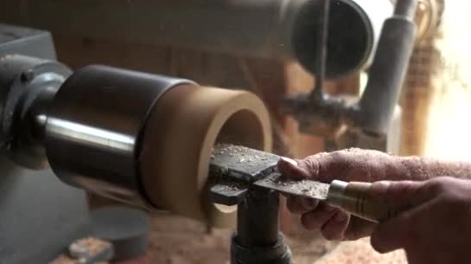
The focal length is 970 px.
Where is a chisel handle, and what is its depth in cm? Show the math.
Location: (359, 201)
Endpoints: (330, 188), (394, 215)
Size in the image = sqrt((394 - 330)^2 + (215 - 188)^2) = 69 px
True size: about 7.8 cm
Depth = focal length * true size / size in the image = 970 * 7.8 / 69 = 109.7 cm
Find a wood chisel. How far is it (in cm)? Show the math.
Location: (271, 178)
Endpoints: (210, 163), (401, 209)
Size in the image = sqrt((401 - 210)^2 + (209 - 163)^2) = 196 px
True size: about 24.1 cm
Depth = focal length * true size / size in the image = 970 * 24.1 / 196 = 119.3 cm
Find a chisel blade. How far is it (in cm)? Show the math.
Location: (295, 186)
Endpoints: (255, 182), (327, 192)
Size in the image = sqrt((327 - 255)^2 + (192 - 182)^2) = 73 px
True size: about 8.8 cm
Depth = focal length * true size / size in the image = 970 * 8.8 / 73 = 116.9 cm
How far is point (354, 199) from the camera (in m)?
1.089
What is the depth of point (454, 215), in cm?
101.5
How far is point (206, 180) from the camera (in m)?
1.236
